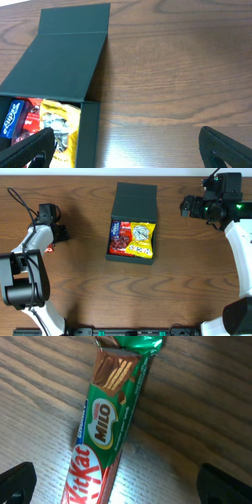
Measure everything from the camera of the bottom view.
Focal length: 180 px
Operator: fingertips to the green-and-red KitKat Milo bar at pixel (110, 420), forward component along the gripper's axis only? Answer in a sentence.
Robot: Along the tool axis, the green-and-red KitKat Milo bar at pixel (110, 420) sits beyond the tool tip by 1.4 cm.
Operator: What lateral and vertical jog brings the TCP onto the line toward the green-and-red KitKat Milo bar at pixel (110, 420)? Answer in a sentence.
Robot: For a straight-on approach to the green-and-red KitKat Milo bar at pixel (110, 420), shift the end effector 0.2 cm left and 2.4 cm up.
